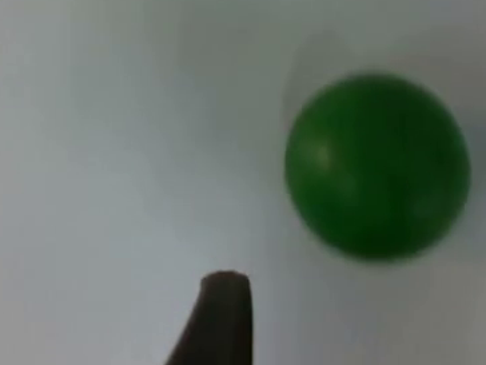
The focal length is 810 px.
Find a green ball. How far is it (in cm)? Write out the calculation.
Pixel: (378, 173)
Endpoints: (335, 83), (419, 251)
Size in the image = √((419 − 335)² + (251 − 83)²) = 188 px
Actual size ≈ 4.4 cm
Depth = focal length × actual size ÷ size in the image = 810 × 4.4 ÷ 188 = 19.0 cm
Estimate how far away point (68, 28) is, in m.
0.224
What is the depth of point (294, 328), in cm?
22.7
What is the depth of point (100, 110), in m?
0.225
